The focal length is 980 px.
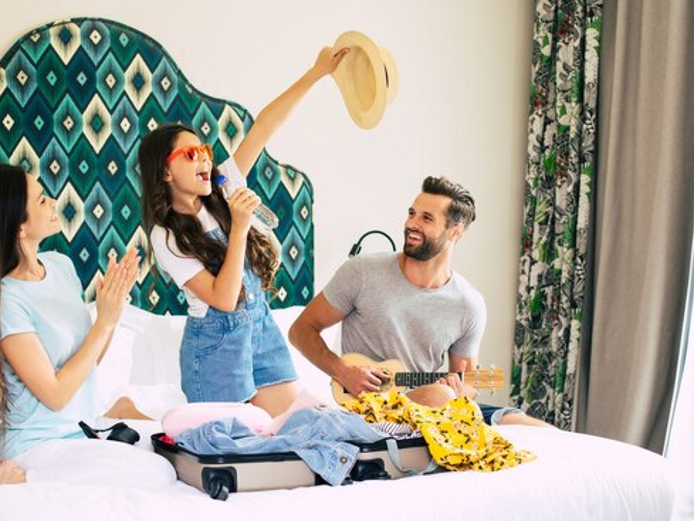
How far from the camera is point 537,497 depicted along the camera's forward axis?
218 centimetres

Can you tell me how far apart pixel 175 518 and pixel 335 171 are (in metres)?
2.57

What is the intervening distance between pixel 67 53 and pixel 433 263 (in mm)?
1563

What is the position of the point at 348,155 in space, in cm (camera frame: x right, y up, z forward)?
(1, 45, 423)

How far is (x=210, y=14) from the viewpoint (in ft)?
12.7

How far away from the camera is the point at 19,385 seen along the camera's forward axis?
219 centimetres

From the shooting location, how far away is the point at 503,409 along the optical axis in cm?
296

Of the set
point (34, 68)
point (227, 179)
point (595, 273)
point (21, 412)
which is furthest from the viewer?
point (595, 273)

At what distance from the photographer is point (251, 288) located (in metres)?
2.73

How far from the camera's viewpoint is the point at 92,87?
364cm

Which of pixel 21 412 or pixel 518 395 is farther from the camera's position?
pixel 518 395

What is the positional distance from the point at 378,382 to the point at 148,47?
1.61m

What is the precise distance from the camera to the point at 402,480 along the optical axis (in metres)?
2.11

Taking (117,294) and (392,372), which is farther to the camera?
(392,372)

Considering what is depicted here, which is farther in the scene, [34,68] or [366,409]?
[34,68]

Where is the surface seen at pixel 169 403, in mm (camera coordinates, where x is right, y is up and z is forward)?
(-552, -446, 3022)

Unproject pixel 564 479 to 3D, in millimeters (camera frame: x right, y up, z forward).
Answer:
(500, -504, 2268)

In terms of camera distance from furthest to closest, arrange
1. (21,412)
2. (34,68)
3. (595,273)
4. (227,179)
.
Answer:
(595,273) → (34,68) → (227,179) → (21,412)

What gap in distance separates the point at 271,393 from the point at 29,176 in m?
0.91

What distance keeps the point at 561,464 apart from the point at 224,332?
93 centimetres

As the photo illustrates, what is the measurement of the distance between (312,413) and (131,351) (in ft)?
4.25

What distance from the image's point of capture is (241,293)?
2676 millimetres

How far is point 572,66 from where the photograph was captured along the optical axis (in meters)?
4.37
